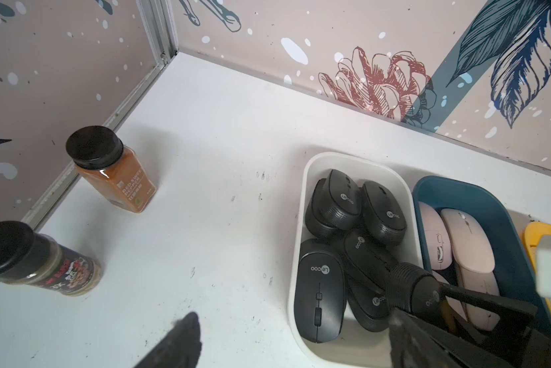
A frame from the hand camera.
If you cropped inward from the right edge of this photo, which would be cut off first, the black mice at (320, 286) or the white mice at (472, 252)? the white mice
With a horizontal ruler's zero at the left edge of the photo, which has the larger reading, the white mice at (472, 252) or the black mice at (320, 286)? the white mice
From the camera's own point of view, is the blue bin at (444, 192) toward its right or left? right
